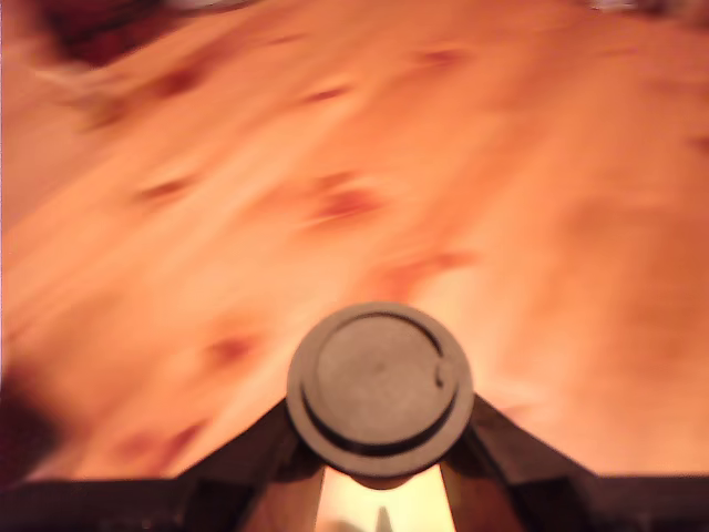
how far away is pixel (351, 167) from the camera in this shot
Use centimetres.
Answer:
37.0
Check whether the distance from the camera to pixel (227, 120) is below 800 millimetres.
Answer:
Yes.
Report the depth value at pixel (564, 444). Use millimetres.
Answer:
241
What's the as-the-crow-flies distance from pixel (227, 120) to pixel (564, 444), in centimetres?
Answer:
33.9
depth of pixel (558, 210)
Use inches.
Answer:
13.1
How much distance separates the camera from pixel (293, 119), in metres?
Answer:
0.408
